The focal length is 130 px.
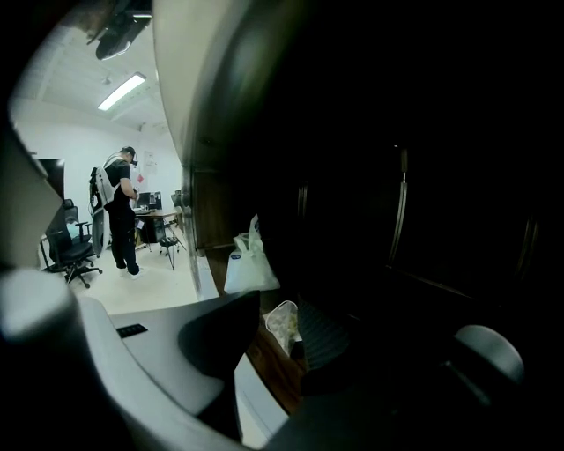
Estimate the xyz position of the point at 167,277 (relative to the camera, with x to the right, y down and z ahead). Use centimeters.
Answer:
(-138.6, 64.9, 127.7)

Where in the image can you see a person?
(120, 211)

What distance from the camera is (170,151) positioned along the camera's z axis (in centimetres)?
272.9

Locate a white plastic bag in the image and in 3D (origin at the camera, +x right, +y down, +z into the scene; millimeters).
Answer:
(248, 265), at (-47, 59, 187)

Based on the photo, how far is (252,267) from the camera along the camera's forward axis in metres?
0.187

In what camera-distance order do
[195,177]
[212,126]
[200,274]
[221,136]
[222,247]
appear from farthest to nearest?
[222,247] > [195,177] > [200,274] > [221,136] > [212,126]

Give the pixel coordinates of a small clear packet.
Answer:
(283, 323)

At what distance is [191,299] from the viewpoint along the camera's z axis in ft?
3.482

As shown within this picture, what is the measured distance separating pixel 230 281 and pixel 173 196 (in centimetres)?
407.4

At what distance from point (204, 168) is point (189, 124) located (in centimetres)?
22.6

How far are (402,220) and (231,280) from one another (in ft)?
1.247

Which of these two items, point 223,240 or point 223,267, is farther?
point 223,240

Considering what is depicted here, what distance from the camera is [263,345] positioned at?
110 mm

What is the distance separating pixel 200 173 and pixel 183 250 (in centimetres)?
231.3

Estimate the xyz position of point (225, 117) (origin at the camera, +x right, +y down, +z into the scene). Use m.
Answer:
(-0.063, -0.120, 0.119)

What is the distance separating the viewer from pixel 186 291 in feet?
3.754

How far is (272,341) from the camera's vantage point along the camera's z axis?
115 millimetres

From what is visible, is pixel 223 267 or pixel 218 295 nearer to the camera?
pixel 218 295

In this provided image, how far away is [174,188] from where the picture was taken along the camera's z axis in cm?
303.6

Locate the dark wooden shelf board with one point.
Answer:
(264, 365)

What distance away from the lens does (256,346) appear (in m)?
0.108
